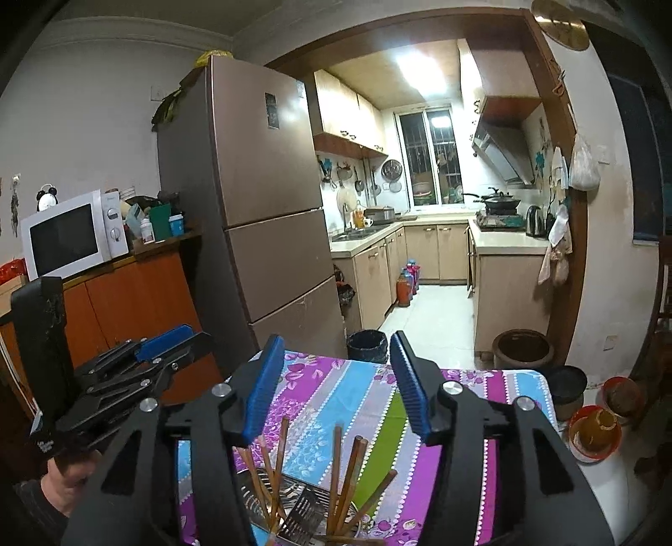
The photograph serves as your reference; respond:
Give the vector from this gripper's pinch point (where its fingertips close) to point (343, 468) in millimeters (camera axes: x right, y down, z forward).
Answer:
(9, 277, 210)

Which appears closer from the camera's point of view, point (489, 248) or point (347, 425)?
point (347, 425)

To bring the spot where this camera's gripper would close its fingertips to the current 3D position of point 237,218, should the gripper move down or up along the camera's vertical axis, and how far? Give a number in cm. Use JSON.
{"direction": "up", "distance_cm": 23.9}

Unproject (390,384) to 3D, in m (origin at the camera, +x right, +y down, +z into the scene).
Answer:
(0.117, 0.235, 0.528)

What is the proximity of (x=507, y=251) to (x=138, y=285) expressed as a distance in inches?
68.75

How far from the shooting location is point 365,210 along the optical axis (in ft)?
9.596

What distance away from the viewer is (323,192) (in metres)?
2.411

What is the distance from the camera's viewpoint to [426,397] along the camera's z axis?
0.243 feet

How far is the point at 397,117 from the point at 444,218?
1536mm

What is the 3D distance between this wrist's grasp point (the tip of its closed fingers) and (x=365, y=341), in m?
1.625

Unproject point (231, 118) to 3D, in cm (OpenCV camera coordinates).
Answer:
(-37.8, -56.9, 73.3)

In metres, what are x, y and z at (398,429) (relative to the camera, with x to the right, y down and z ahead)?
(0.112, 0.275, 0.404)

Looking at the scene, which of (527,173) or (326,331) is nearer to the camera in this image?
(326,331)

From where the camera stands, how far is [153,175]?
1008 mm

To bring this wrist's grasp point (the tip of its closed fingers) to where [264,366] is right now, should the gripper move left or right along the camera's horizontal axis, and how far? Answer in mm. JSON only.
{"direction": "left", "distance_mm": 29}

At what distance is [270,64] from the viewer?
1181mm

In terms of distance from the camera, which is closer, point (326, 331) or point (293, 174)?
point (293, 174)

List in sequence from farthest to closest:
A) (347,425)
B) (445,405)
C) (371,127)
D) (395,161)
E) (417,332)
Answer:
(395,161) > (371,127) > (417,332) > (347,425) > (445,405)

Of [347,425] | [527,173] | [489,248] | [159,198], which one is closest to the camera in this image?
[347,425]

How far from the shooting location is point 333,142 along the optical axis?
6.716ft

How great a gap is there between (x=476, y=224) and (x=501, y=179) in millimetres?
981

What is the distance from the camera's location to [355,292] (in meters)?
1.773

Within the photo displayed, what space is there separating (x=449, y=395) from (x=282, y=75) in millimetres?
1304

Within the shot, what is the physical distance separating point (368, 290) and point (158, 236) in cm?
149.3

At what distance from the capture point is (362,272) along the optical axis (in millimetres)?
1847

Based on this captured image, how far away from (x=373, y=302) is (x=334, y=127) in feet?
4.744

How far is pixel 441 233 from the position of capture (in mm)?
2730
